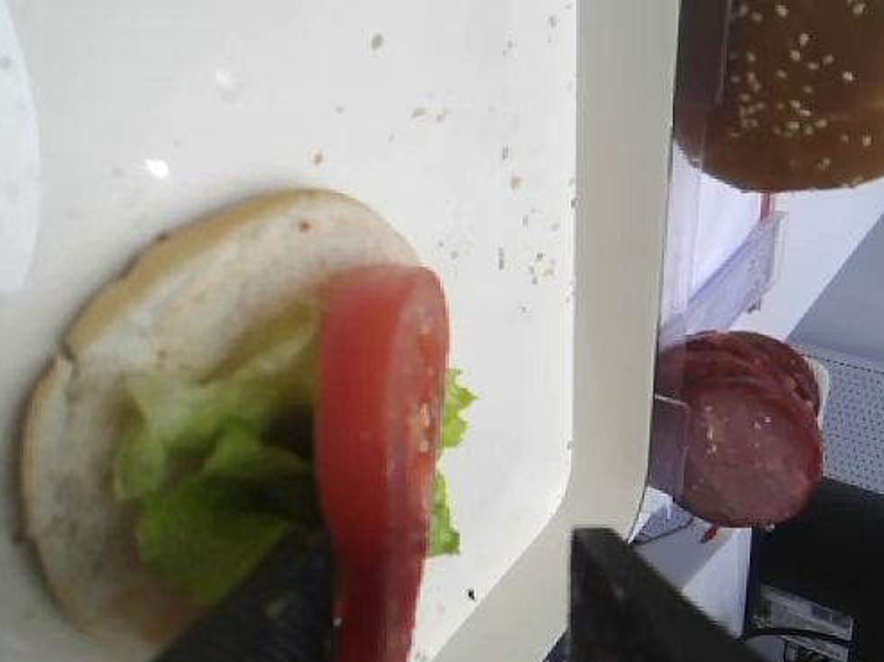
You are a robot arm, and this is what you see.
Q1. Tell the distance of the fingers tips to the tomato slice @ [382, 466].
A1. around 0.021 m

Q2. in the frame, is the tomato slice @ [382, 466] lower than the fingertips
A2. no

